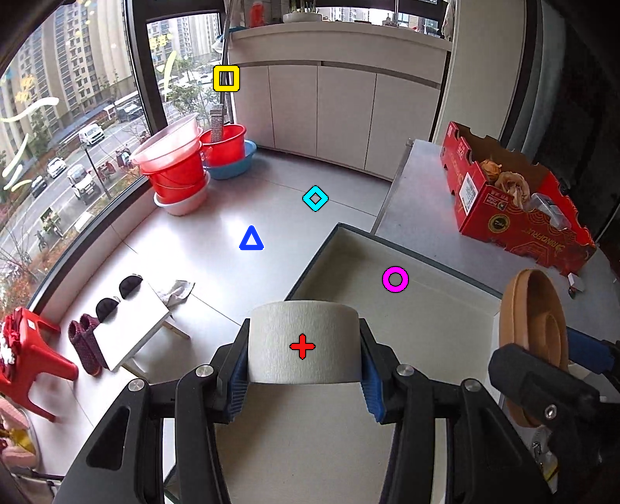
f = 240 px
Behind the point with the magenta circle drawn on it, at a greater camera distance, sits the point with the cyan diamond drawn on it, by 37 in.
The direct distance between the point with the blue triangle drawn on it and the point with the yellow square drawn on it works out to 37 in.
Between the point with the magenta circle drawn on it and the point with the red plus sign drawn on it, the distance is 7 in.
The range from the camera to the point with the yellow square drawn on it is 40 in.
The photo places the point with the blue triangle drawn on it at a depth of 39 in.
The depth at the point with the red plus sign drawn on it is 3 in.
